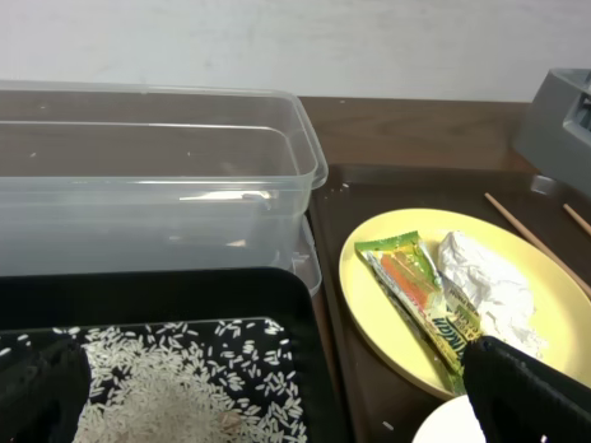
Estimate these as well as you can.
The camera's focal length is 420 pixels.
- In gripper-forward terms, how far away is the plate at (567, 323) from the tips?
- Looks like 16.4 centimeters.
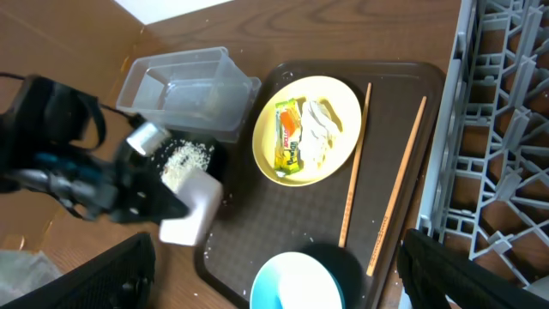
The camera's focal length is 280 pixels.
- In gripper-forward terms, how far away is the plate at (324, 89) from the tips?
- Looks like 37.6 centimeters.
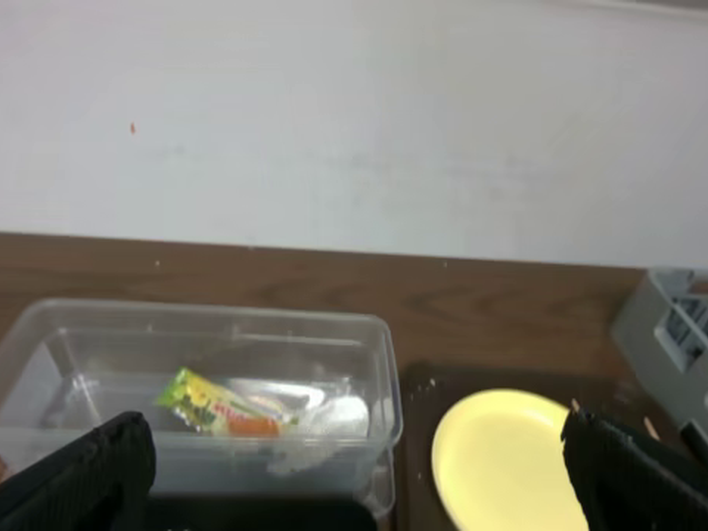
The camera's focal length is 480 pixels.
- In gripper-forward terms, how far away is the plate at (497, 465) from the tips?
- Looks like 25.3 centimeters.
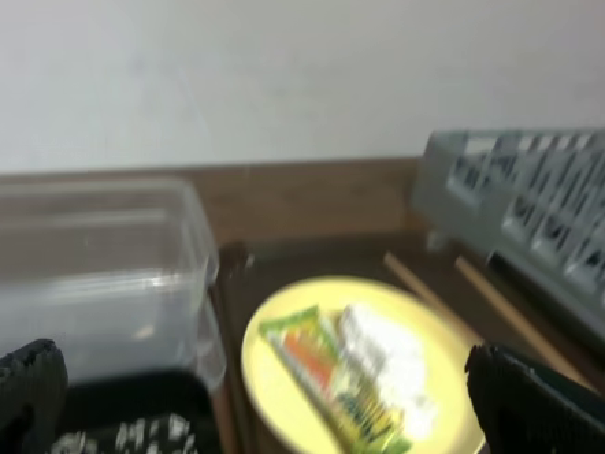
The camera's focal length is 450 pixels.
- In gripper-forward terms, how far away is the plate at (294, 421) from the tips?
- Looks like 13.7 centimeters.
